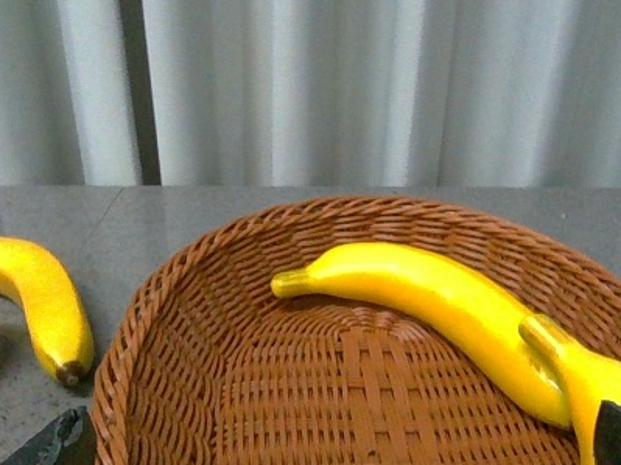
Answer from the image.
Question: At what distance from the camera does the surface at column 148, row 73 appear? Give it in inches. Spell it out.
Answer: Twenty-three inches.

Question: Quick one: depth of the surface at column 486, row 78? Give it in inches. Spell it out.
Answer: Twenty-five inches.

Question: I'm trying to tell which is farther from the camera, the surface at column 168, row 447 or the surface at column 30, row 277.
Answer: The surface at column 30, row 277.

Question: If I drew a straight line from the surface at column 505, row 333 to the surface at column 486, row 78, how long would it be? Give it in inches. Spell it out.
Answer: Fifteen inches.

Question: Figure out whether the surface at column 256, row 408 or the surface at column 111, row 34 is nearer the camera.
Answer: The surface at column 256, row 408.

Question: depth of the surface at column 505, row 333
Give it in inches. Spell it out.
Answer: Thirteen inches.

